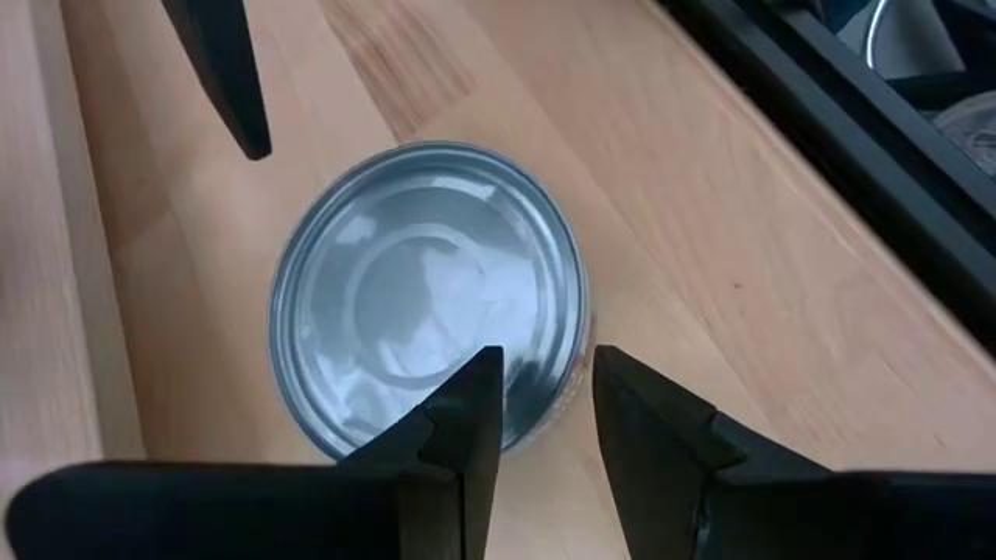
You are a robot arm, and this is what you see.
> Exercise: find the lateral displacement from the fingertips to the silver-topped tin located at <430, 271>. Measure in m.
0.029m left.
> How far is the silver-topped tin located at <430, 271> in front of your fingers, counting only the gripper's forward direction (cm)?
3.0cm.
